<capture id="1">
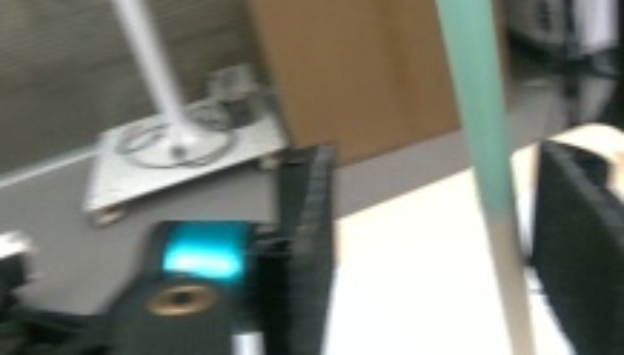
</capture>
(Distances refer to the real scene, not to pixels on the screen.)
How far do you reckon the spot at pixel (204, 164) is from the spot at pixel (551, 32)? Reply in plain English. The estimated distance from the spot at pixel (551, 32) to the spot at pixel (204, 164) is 129 centimeters.
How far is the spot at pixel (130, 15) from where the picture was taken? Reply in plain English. The camera's distance to the spot at pixel (130, 15) comes out to 202 centimeters.
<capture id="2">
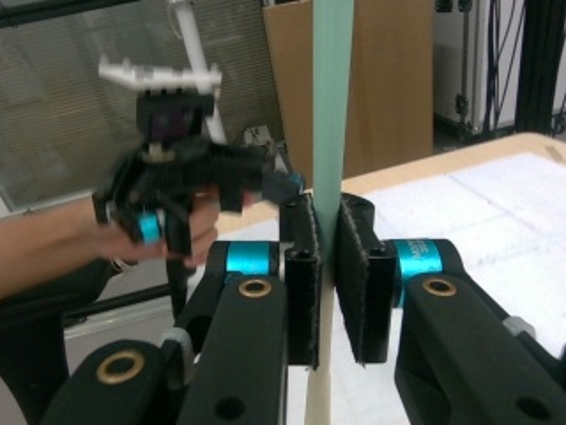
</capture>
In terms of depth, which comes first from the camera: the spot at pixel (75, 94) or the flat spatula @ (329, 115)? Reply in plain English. The spot at pixel (75, 94) and the flat spatula @ (329, 115) differ in depth, and the closer of them is the flat spatula @ (329, 115).
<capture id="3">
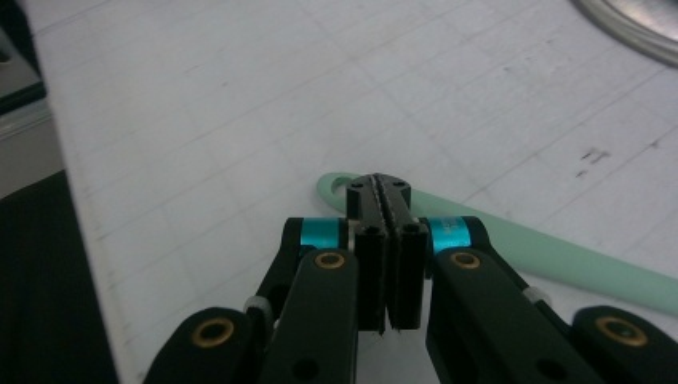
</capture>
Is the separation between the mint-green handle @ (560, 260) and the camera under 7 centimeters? no
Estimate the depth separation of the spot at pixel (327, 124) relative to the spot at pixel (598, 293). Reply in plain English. The spot at pixel (327, 124) is more remote from the camera than the spot at pixel (598, 293) by 4 centimeters.
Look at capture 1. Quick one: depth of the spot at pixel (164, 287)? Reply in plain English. The spot at pixel (164, 287) lies at roughly 7 centimeters from the camera.
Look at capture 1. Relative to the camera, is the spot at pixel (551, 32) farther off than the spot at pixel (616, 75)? yes
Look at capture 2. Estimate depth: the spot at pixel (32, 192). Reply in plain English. Looking through the camera, the spot at pixel (32, 192) is about 253 centimeters away.
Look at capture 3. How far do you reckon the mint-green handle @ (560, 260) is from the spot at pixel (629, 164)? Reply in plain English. Between the mint-green handle @ (560, 260) and the spot at pixel (629, 164), the distance is 5 centimeters.
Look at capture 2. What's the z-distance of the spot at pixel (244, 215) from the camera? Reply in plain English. The spot at pixel (244, 215) sits 57 centimeters from the camera.
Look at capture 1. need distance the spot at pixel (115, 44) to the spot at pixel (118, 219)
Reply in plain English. In the real scene, the spot at pixel (115, 44) and the spot at pixel (118, 219) are separated by 78 centimeters, point to point.
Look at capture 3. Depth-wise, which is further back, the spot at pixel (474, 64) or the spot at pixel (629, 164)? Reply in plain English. Comparing how far the spot at pixel (474, 64) and the spot at pixel (629, 164) are from the camera, the farther is the spot at pixel (474, 64).
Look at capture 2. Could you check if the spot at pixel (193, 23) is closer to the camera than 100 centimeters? no
